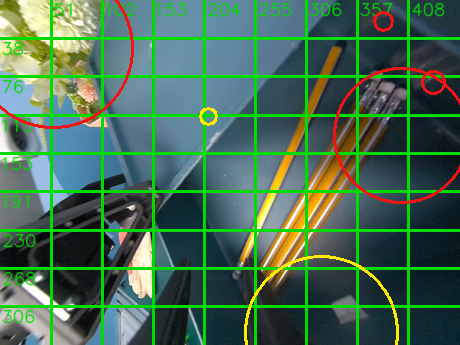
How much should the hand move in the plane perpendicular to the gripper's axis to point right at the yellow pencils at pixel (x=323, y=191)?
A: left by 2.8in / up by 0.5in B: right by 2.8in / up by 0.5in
B: right by 2.8in / up by 0.5in
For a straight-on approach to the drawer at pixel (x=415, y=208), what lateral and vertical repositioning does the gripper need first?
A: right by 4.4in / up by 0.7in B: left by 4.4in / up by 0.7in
A: right by 4.4in / up by 0.7in
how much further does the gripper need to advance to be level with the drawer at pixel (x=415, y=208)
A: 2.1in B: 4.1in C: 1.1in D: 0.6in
C: 1.1in
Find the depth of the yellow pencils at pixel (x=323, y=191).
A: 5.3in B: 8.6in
A: 5.3in
